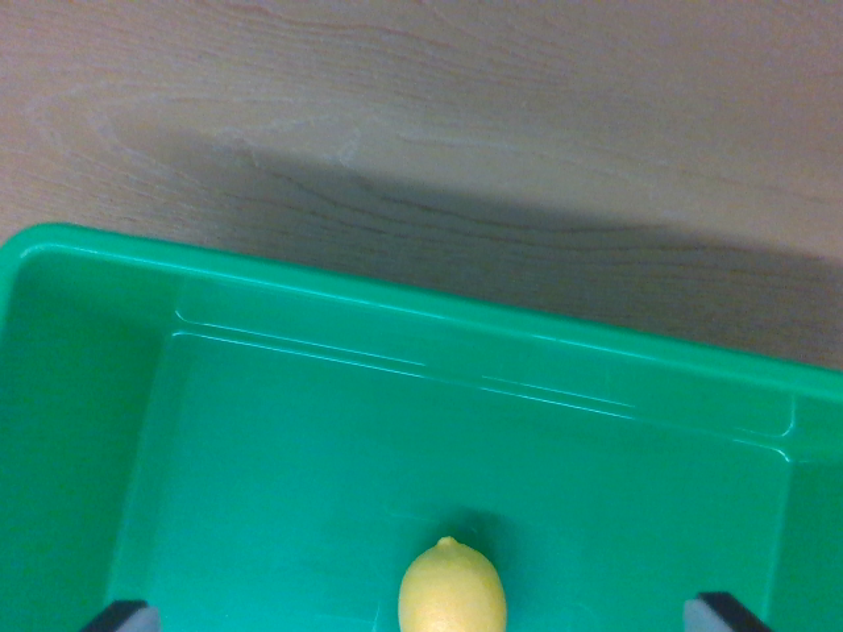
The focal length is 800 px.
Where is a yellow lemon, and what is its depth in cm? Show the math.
Pixel: (452, 591)
Edge pixels: (401, 584), (501, 584)
Size in the image = 501 - 401 = 100 px
Physical size ~ 4.9 cm
Distance = focal length * physical size / size in the image = 800 * 4.9 / 100 = 39.2 cm
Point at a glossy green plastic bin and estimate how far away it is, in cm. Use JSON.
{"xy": [241, 437], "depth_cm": 43.8}
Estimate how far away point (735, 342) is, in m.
0.442
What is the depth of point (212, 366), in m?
0.440
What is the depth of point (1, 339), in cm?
31.8
